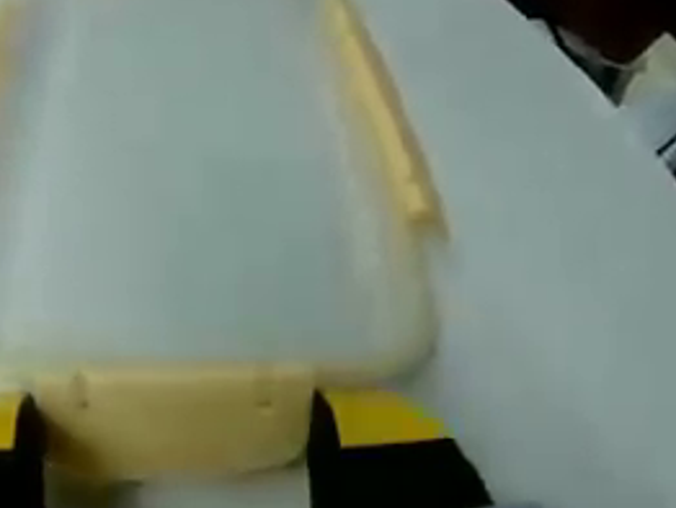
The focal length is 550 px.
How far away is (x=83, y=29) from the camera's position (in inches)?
7.51

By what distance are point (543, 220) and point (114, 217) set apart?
14.5 centimetres

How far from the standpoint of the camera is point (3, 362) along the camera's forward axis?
118 mm

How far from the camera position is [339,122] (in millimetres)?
190

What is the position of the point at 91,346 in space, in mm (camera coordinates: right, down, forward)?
(-61, 25, 127)

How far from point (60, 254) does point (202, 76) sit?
0.292ft

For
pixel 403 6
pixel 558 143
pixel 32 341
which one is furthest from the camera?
pixel 403 6

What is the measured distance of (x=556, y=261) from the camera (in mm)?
179

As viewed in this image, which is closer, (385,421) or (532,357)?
(385,421)

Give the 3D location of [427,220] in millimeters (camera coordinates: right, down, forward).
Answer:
(29, -10, 174)

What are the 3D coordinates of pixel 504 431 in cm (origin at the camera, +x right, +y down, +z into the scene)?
(4.9, 5.0, 14.3)

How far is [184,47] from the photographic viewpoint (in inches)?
7.71

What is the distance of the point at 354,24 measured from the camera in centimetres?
22.3

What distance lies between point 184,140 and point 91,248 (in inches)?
1.96

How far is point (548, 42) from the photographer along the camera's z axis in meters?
0.257

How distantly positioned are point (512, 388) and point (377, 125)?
0.101 m

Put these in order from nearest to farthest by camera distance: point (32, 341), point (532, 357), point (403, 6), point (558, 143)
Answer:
point (32, 341), point (532, 357), point (558, 143), point (403, 6)

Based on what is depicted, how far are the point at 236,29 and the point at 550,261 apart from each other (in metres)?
0.153

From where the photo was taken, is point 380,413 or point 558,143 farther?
point 558,143

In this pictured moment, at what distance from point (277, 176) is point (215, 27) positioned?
83 mm

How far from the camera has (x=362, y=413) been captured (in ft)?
0.348

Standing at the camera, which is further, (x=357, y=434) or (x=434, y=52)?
(x=434, y=52)

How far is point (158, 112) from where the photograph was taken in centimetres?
17.5
